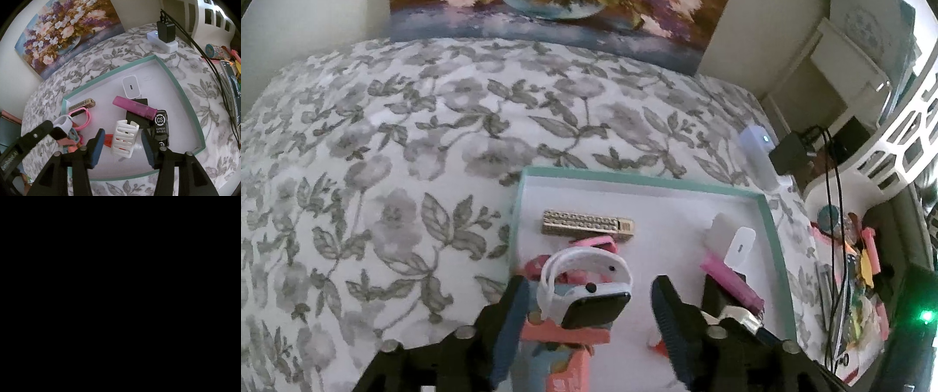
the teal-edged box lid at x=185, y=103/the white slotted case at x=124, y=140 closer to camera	the white slotted case
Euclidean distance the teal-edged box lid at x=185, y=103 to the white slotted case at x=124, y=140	134 millimetres
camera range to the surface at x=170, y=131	152 millimetres
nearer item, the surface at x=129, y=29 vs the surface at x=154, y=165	the surface at x=154, y=165
